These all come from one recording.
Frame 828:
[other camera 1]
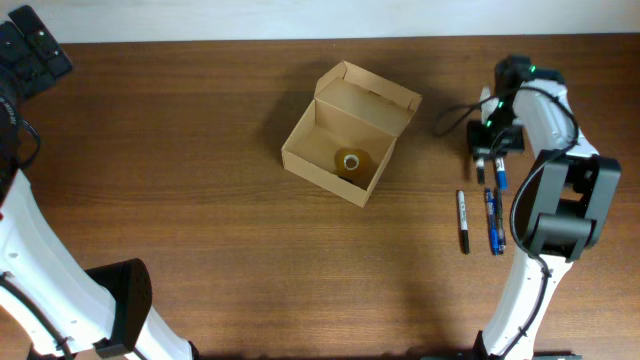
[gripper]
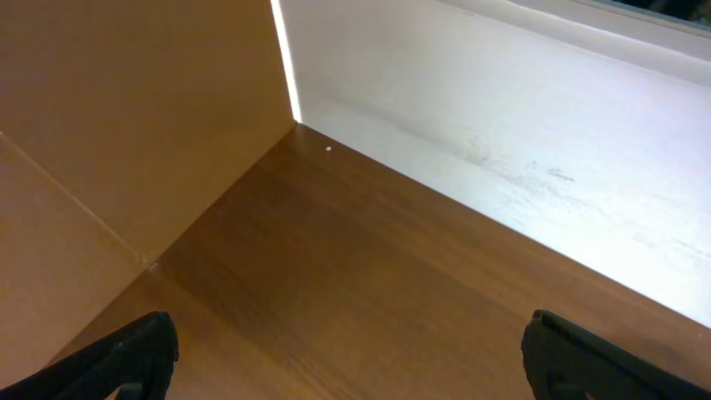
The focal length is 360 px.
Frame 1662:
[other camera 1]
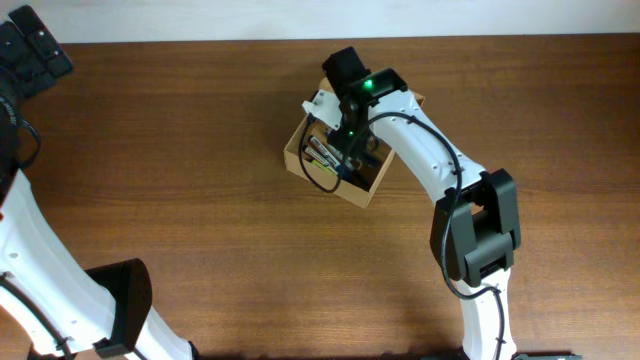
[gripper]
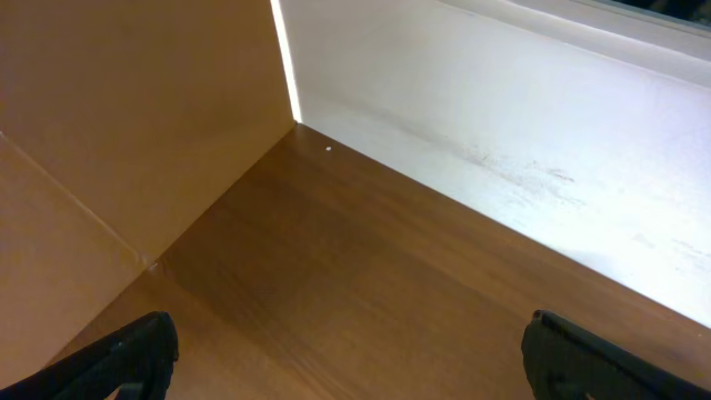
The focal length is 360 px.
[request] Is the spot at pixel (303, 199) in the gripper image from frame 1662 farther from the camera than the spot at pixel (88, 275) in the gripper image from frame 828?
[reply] Yes.
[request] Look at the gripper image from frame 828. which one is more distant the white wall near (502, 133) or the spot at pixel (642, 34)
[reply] The white wall near (502, 133).
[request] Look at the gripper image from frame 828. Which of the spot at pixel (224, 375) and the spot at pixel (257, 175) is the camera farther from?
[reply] The spot at pixel (257, 175).
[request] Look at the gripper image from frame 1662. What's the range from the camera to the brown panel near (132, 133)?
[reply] Approx. 518 mm.
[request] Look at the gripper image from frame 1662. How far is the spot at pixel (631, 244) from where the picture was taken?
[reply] Approx. 559 mm.
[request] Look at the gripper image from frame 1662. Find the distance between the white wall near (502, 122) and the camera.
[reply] Approx. 540 mm.
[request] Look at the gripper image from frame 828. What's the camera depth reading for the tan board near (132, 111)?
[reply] Approx. 497 mm.
